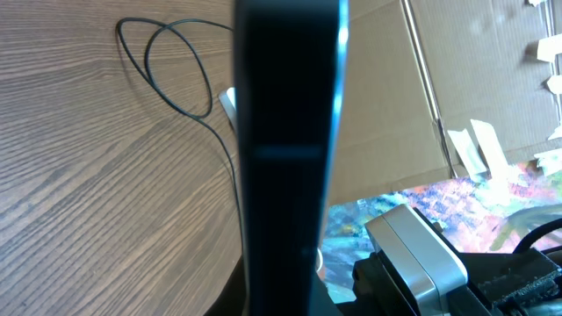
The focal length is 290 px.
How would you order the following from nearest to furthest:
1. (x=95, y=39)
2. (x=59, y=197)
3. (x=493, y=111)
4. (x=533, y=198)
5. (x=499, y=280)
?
(x=499, y=280), (x=59, y=197), (x=95, y=39), (x=493, y=111), (x=533, y=198)

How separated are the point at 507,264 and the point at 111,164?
1.229ft

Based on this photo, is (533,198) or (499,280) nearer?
(499,280)

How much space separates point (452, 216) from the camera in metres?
1.017

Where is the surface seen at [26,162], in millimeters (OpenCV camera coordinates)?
(-239, 4, 264)

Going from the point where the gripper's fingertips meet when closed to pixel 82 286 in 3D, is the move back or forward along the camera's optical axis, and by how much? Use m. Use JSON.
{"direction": "forward", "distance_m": 0.180}

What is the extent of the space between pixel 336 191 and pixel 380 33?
1.820 feet

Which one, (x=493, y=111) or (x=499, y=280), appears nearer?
(x=499, y=280)

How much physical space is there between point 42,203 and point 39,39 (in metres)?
0.181

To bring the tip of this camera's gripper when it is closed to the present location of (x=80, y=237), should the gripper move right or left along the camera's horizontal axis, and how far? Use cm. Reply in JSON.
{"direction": "left", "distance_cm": 20.3}

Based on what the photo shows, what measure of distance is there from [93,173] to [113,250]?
8.9cm

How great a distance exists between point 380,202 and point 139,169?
2.970 feet

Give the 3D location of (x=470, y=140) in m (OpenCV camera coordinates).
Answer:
(0.601, -0.059, 0.903)

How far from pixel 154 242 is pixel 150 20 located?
0.366 metres

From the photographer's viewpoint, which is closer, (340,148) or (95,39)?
(95,39)

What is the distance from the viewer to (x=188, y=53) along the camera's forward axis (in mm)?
548

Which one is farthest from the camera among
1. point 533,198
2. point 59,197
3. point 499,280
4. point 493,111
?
point 533,198

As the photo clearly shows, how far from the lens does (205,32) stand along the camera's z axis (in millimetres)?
629

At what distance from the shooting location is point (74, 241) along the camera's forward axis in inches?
11.03

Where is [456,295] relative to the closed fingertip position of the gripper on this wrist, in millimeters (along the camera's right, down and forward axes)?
(69, 20, 15)

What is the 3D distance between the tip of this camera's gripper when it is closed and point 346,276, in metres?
1.237

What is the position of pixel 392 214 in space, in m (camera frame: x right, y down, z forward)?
(0.053, 0.027, 0.136)

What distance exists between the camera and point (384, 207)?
3.530 feet

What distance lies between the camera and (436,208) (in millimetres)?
1022

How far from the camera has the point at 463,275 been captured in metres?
0.110

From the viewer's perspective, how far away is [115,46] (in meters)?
0.397

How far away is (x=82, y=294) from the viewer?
27.4 centimetres
